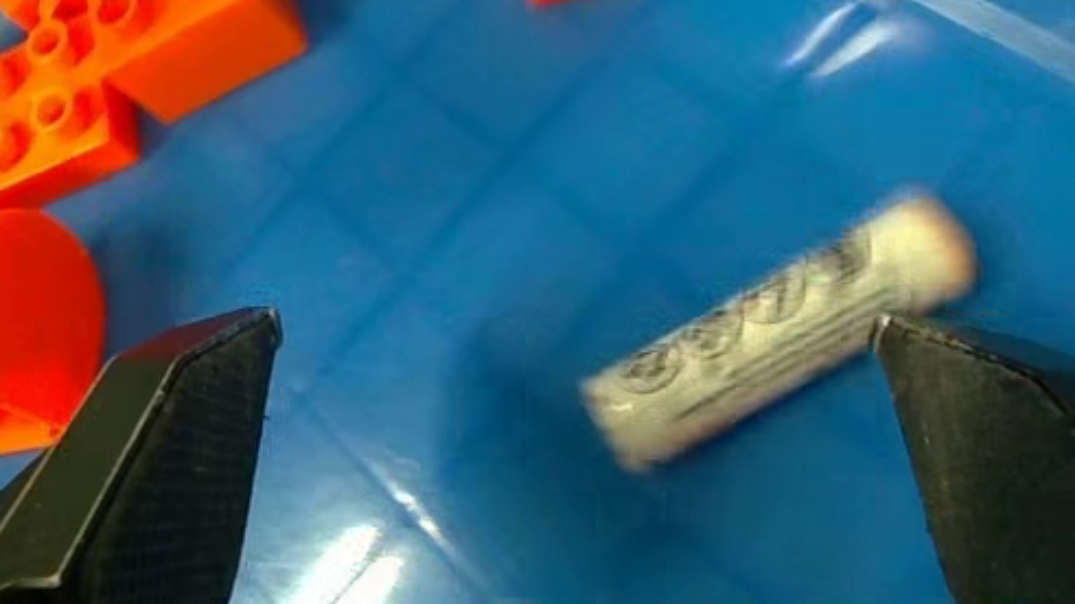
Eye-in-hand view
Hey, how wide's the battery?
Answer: about 0.5 inches
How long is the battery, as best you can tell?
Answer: about 2.1 inches
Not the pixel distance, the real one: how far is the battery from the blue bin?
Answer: about 2.1 inches
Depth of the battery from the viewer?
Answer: about 4.2 inches
